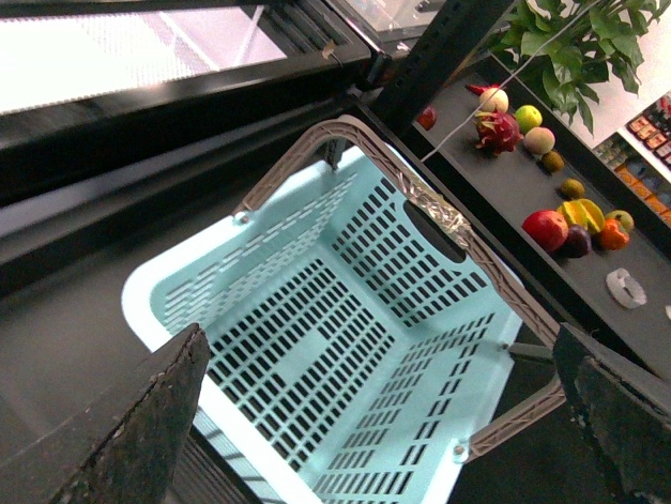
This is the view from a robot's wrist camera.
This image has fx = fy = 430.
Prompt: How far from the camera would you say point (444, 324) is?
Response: Approx. 60.8 cm

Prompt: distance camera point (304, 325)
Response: Approx. 58.0 cm

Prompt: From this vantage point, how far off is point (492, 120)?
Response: Approx. 109.1 cm

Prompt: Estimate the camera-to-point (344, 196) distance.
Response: Approx. 61.2 cm

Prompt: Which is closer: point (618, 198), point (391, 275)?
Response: Point (391, 275)

